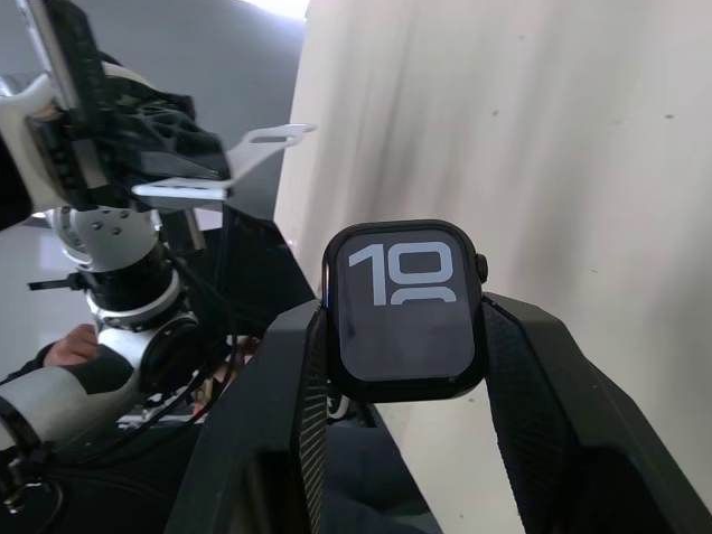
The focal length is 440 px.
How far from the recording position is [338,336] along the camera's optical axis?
9.3 centimetres

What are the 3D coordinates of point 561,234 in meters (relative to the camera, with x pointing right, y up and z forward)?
(0.067, 0.011, 0.142)

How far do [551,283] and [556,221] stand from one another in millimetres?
21

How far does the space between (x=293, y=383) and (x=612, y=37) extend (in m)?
0.140

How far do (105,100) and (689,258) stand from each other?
0.193 m

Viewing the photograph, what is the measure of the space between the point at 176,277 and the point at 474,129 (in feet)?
0.799

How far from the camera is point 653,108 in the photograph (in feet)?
0.383

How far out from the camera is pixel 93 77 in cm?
15.9

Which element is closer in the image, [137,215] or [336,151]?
[137,215]

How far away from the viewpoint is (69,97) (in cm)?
15.7

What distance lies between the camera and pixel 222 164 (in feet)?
0.444

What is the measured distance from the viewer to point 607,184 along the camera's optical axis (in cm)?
12.8

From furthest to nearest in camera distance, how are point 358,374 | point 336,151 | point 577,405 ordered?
point 336,151 > point 358,374 > point 577,405

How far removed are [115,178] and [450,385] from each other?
14.8cm

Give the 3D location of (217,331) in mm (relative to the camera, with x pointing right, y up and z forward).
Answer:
(-115, -54, 365)

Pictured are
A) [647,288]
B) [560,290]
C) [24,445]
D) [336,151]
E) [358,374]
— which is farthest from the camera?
[336,151]

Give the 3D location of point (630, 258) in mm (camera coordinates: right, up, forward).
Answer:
(75, 2, 118)

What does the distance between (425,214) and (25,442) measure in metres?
0.287

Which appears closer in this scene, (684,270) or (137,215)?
(684,270)

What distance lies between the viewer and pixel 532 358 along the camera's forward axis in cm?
6.9

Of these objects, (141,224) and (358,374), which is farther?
(141,224)

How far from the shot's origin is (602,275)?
0.126 m

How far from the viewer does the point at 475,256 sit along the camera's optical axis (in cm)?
10.2
